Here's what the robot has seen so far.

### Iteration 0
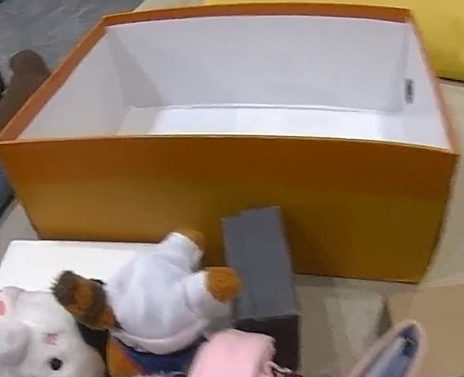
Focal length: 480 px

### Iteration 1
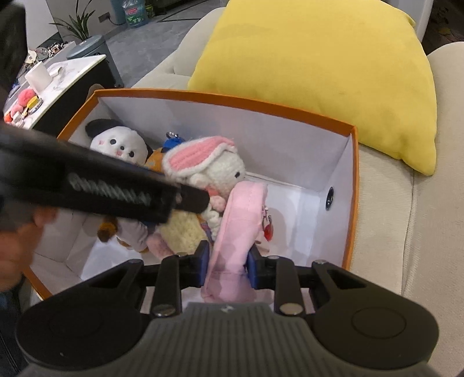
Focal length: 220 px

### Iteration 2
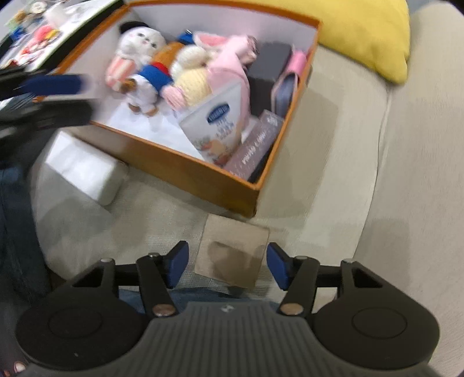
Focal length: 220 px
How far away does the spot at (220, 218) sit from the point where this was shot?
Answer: approx. 7.4 inches
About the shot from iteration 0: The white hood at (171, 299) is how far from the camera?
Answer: approx. 7.4 inches
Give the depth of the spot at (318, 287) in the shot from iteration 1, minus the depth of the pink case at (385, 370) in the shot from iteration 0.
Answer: -3.7 inches
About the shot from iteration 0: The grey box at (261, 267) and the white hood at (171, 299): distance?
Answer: approx. 3.4 inches
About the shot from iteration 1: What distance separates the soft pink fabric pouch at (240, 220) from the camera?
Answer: approx. 5.3 inches
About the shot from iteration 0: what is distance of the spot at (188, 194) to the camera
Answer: approx. 12.4 inches
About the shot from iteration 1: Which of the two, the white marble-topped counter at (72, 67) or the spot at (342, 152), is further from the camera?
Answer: the white marble-topped counter at (72, 67)
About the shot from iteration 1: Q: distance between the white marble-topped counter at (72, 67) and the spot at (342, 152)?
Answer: approx. 39.2 inches
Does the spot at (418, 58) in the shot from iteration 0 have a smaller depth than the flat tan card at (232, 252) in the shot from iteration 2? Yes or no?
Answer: no
